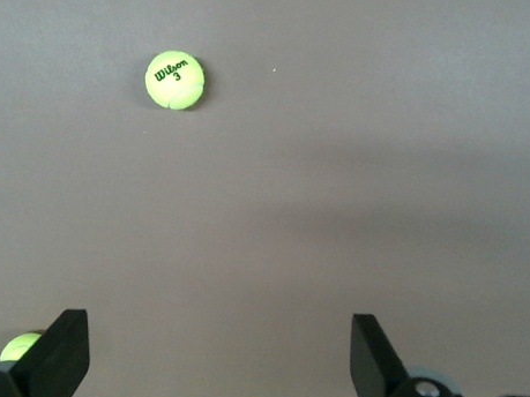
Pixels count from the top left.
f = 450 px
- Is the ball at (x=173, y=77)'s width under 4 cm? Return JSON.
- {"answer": false}
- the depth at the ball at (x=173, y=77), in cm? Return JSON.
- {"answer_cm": 50.6}
